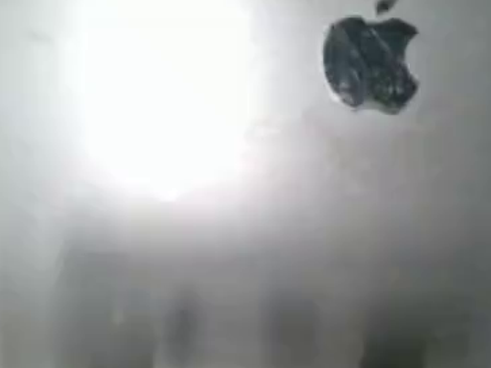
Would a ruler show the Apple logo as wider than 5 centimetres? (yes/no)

no

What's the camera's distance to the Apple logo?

around 16.3 centimetres

